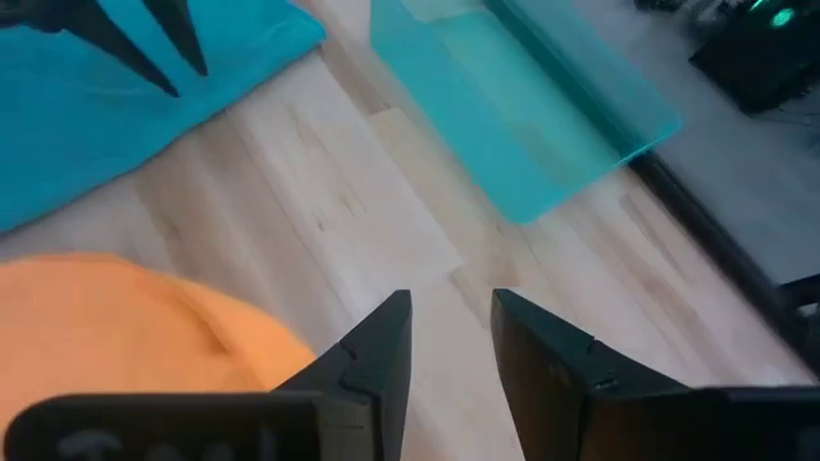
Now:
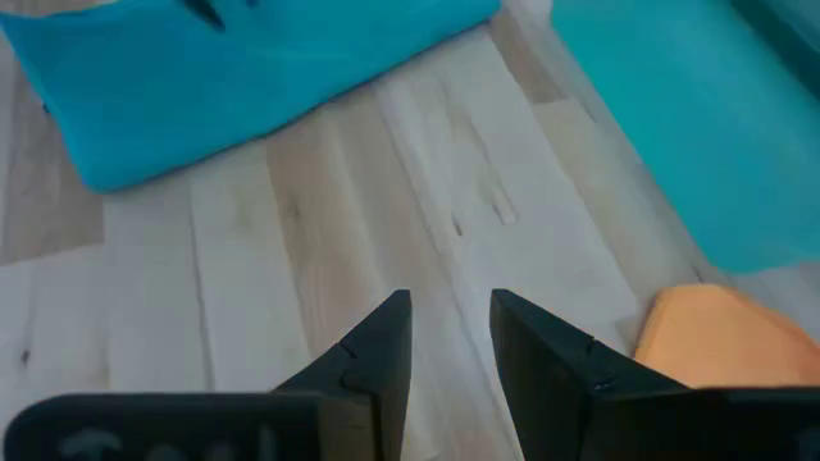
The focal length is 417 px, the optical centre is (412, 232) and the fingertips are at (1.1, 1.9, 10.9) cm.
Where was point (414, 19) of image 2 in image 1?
[253, 52]
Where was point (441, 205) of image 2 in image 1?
[303, 209]
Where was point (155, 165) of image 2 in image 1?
[32, 209]
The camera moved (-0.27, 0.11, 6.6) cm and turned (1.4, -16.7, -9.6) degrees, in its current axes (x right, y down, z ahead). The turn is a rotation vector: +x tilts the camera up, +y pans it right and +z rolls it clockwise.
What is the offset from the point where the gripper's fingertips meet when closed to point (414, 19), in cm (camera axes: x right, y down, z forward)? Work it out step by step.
In image 1: (253, 52)
Lens distortion: small
Corrected for the turn = (253, 52) rotated by (-1.4, 16.7, 9.6) degrees = (411, 61)
Shift in y = 61 - 19 = 42 px
Pixels from centre = 61 - 232 = -171 px
Depth = (focal length * move down - pixels from centre * move ahead) / shift = (417 * 0.11 - (-171) * 6.6) / 42 = (45.87 - (-1128.6)) / 42 = 1174.47 / 42 = 28.0 cm
Right of the camera ~ 0.1 cm
Down from the camera ~ -14.4 cm
From the fingertips = (right, down, depth) - fingertips = (0.1, -14.4, 28.0) - (1.1, 1.9, 10.9) = (-1.0, -16.3, 17.1) cm
Between the fingers? no
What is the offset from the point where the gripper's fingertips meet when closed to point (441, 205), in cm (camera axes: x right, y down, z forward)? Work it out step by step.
In image 1: (303, 209)
Lens distortion: small
Corrected for the turn = (303, 209) rotated by (-1.4, 16.7, 9.6) degrees = (431, 213)
Shift in x = 431 - 441 = -10 px
Pixels from centre = 431 - 412 = 19 px
Depth = (focal length * move right - pixels from centre * move ahead) / shift = (417 * (-0.27) - 19 * 6.6) / (-10) = (-112.59 - 125.4) / (-10) = -237.99 / (-10) = 23.8 cm
Right of the camera = (x - centre x) * depth / focal length = (441 - 412) * 23.8 / 417 = 1.7 cm
Down from the camera = (y - centre y) * depth / focal length = (205 - 232) * 23.8 / 417 = -1.5 cm
From the fingertips = (right, down, depth) - fingertips = (1.7, -1.5, 23.8) - (1.1, 1.9, 10.9) = (0.6, -3.4, 12.9) cm
Between the fingers? no
